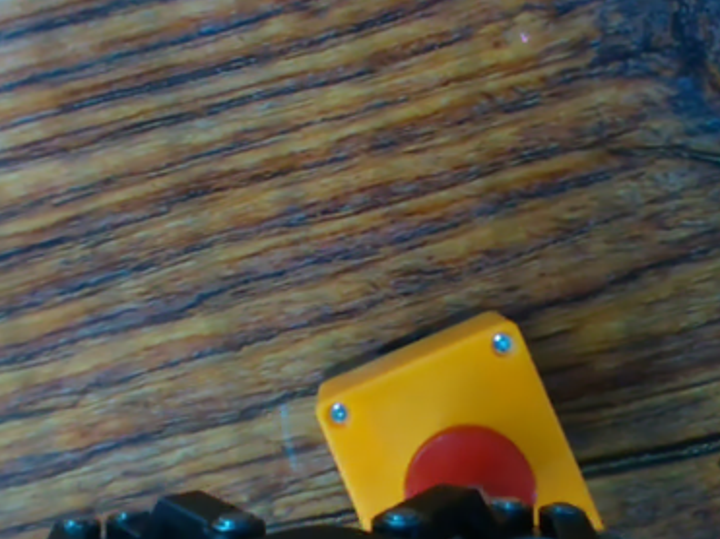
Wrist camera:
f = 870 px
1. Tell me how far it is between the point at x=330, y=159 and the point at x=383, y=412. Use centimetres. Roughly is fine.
11
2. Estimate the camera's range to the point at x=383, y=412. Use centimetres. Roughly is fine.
28
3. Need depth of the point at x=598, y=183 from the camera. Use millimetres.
345
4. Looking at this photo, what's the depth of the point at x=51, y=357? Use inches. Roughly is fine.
14
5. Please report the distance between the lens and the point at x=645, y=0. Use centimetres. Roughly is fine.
34
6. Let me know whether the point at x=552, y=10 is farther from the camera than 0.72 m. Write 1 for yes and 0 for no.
0
